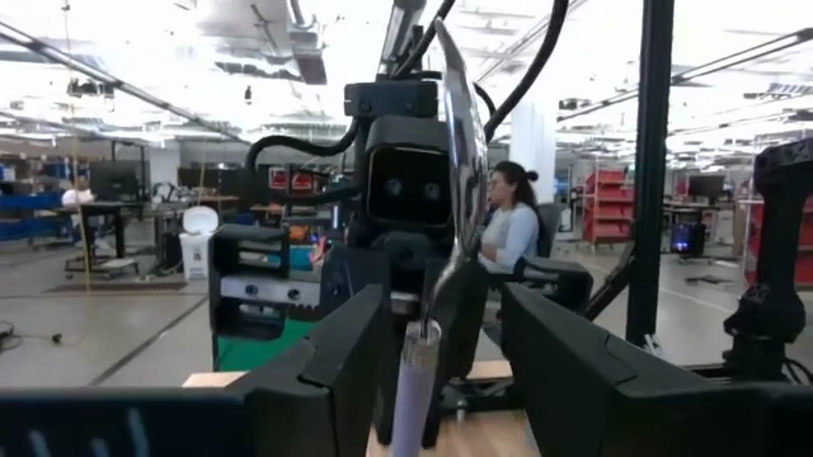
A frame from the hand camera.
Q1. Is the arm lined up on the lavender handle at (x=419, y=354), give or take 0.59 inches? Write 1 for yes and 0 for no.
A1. 0

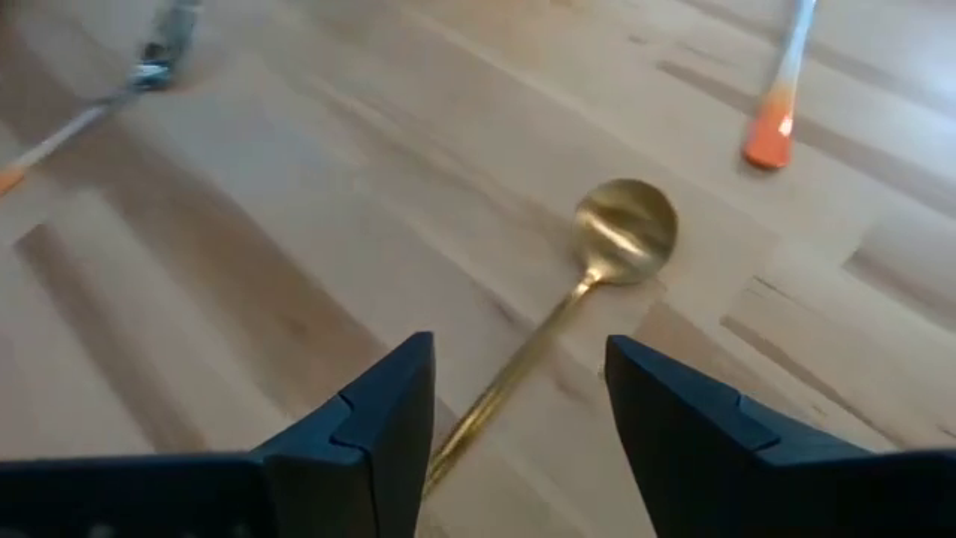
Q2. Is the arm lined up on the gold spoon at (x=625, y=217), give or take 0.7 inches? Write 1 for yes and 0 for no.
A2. 0

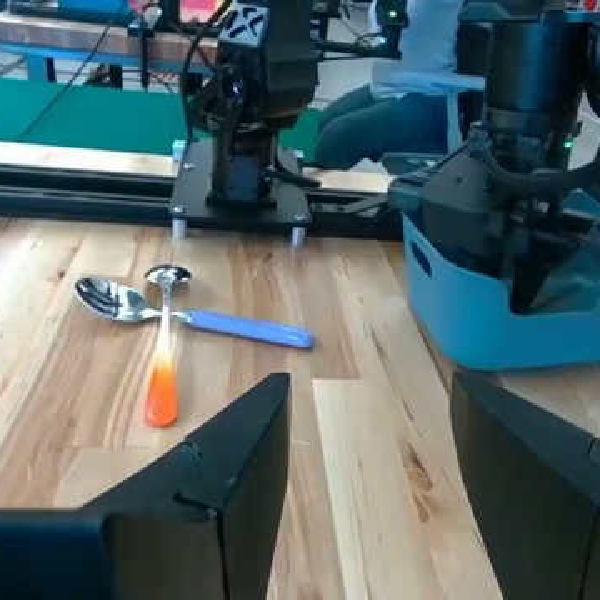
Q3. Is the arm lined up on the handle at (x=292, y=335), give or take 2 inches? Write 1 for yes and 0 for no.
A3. 0

